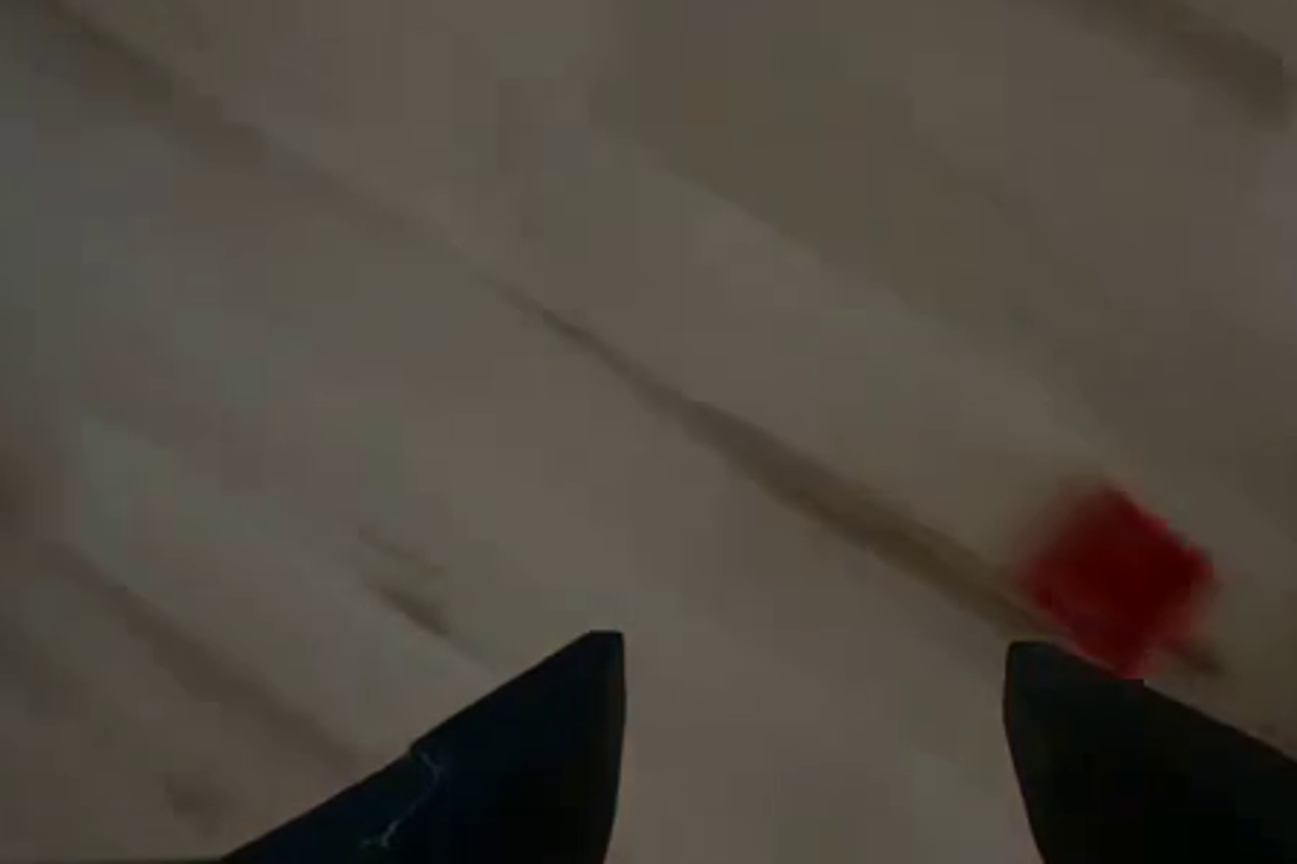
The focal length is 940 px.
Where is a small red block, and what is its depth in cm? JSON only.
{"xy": [1119, 576], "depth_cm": 21.1}
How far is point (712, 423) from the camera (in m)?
0.242
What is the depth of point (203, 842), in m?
0.279
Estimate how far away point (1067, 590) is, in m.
0.222
